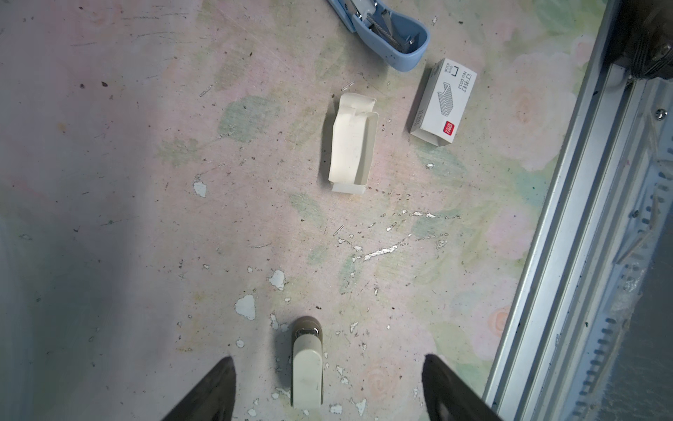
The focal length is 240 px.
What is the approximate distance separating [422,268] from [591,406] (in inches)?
9.67

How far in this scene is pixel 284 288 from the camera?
8.16 inches

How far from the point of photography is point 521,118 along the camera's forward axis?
0.21 meters

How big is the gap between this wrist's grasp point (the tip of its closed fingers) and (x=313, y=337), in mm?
105

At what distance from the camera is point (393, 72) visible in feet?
0.65

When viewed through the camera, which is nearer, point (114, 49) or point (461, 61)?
point (114, 49)

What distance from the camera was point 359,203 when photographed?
206 mm

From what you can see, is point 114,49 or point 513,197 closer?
point 114,49

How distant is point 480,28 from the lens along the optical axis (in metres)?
0.20

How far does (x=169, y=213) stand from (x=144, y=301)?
72 millimetres

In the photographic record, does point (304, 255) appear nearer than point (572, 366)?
Yes

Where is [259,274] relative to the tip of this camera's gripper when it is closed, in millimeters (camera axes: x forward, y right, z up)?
(110, -58, 14)

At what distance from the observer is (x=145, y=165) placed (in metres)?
0.19

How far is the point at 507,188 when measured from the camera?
8.62 inches

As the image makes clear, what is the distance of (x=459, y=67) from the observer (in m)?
0.19

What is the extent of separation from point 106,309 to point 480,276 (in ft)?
1.08

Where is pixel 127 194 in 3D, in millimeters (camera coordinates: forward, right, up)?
(186, -158, 26)

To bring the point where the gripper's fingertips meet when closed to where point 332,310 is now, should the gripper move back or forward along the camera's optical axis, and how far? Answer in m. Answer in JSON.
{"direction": "forward", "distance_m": 0.120}

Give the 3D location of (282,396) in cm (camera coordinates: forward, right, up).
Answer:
(21.8, -4.1, -14.3)

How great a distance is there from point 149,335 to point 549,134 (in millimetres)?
391

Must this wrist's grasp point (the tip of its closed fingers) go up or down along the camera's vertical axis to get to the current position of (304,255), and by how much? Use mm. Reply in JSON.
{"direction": "up", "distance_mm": 30}

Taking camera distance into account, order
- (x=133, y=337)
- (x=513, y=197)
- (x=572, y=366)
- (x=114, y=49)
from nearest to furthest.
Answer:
1. (x=114, y=49)
2. (x=133, y=337)
3. (x=513, y=197)
4. (x=572, y=366)

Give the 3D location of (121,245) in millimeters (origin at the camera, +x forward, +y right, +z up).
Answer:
(190, -166, -12)

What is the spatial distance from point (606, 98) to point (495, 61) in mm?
115

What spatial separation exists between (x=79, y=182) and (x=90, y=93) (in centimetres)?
6.3

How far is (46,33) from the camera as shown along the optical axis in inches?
6.70

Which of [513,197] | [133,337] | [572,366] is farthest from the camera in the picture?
[572,366]
